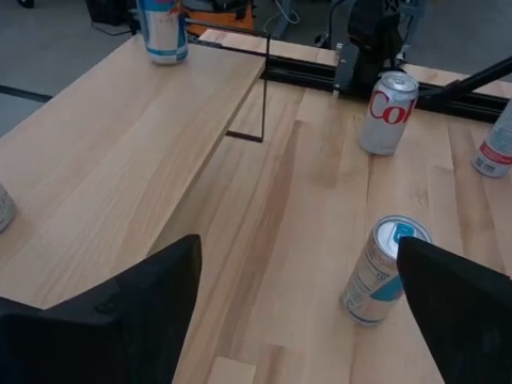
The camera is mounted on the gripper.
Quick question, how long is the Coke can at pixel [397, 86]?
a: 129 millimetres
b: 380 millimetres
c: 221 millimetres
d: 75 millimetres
a
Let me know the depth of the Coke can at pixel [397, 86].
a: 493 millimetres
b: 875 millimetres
a
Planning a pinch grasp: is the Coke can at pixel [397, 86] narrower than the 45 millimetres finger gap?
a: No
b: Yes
a
